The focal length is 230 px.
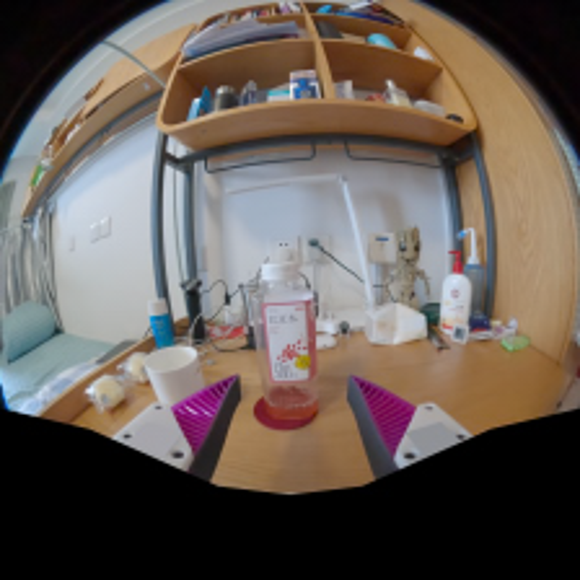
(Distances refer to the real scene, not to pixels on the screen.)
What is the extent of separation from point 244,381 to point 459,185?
0.808m

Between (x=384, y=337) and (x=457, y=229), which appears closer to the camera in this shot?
(x=384, y=337)

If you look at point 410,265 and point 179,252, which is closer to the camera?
point 410,265

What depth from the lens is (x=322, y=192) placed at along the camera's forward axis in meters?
0.611

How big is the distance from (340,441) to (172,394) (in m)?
0.202

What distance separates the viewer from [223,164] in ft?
1.937

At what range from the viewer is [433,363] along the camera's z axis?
334 millimetres

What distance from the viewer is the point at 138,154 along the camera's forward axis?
0.633 metres

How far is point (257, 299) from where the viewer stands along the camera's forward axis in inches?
8.99

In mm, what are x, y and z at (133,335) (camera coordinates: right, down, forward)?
(-659, 192, 763)

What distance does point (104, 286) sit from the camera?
742 mm

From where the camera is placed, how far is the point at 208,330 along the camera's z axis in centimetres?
58.3

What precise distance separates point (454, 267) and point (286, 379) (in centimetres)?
44.2

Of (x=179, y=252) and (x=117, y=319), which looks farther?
(x=117, y=319)

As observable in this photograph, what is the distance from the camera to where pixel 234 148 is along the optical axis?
1.619 feet

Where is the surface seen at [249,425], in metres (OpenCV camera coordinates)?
(-0.051, 0.171, 0.243)

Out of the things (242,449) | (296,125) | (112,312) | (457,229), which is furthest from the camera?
(112,312)

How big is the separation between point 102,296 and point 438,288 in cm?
135.2

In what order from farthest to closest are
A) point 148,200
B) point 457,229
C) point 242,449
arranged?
point 148,200 → point 457,229 → point 242,449

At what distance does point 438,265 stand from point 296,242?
0.471 metres

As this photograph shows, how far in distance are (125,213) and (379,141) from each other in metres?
0.918

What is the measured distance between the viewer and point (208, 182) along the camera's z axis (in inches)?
24.66

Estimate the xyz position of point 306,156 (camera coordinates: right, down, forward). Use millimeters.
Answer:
(46, -381, 570)
